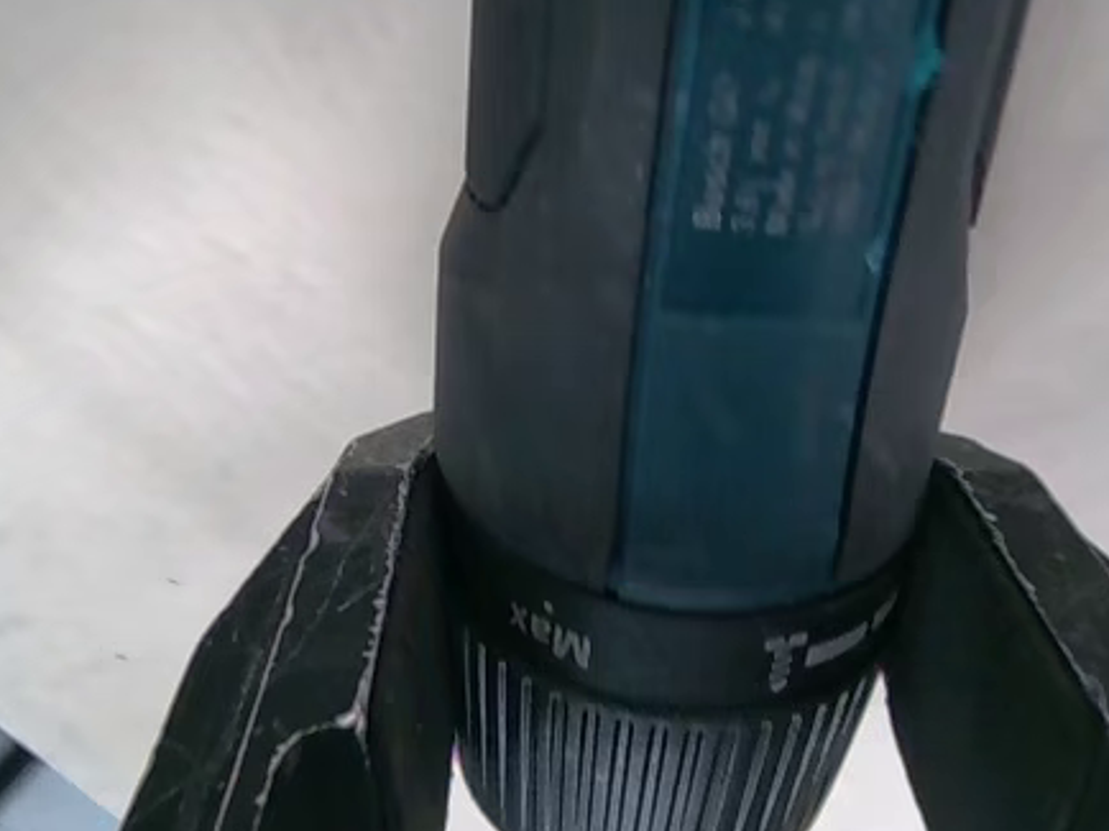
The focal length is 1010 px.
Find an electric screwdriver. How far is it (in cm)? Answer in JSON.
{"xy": [732, 111], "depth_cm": 5.5}
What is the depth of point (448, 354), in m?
0.072
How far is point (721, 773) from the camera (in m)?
0.074
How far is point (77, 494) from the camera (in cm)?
11.7
